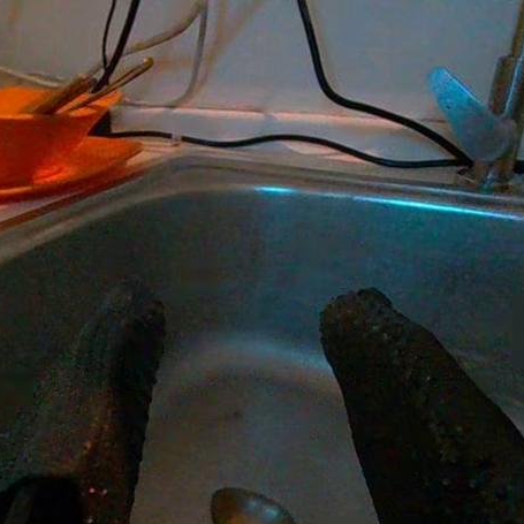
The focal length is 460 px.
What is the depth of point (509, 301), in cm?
31.3
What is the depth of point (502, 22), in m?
0.325
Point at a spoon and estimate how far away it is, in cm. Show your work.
Location: (253, 522)
Opposite edges: (212, 519), (294, 519)
Apparent span = 294 − 212 = 82 px
Actual span ≈ 5.3 cm
Depth = focal length × actual span ÷ apparent span = 460 × 5.3 ÷ 82 = 29.7 cm
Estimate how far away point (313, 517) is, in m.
0.298
